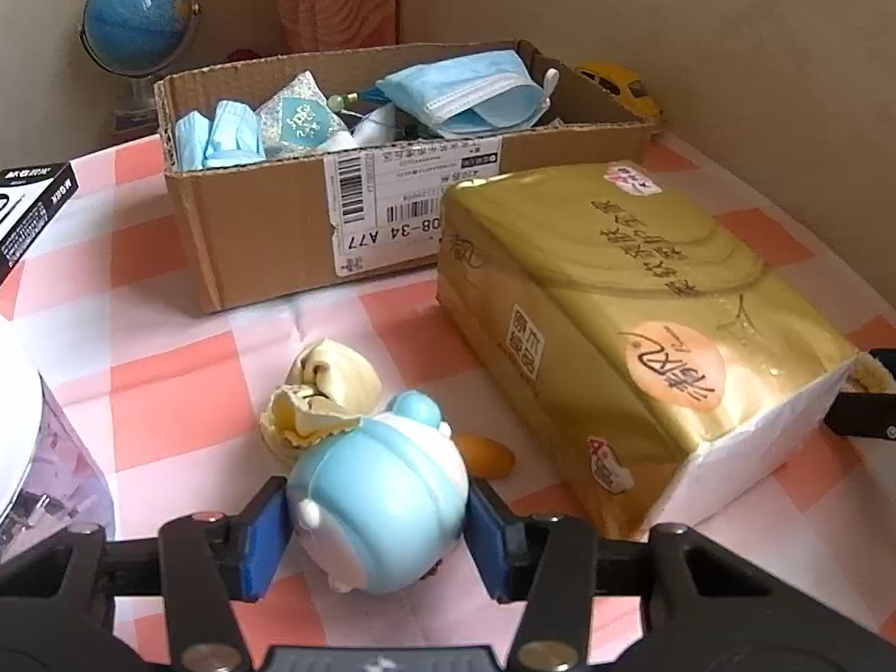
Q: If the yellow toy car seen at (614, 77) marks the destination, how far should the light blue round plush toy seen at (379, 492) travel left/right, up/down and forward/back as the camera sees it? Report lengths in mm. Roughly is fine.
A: Right: 182 mm, up: 246 mm, forward: 250 mm
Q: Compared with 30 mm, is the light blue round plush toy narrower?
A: No
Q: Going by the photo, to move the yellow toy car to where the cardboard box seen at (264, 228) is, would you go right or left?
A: Left
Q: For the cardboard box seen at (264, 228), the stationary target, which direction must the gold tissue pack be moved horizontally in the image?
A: Left
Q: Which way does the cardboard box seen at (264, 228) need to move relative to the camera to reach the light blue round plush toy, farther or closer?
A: Closer
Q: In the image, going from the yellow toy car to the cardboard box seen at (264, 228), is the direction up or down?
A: Down
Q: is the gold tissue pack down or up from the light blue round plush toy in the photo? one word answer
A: Up
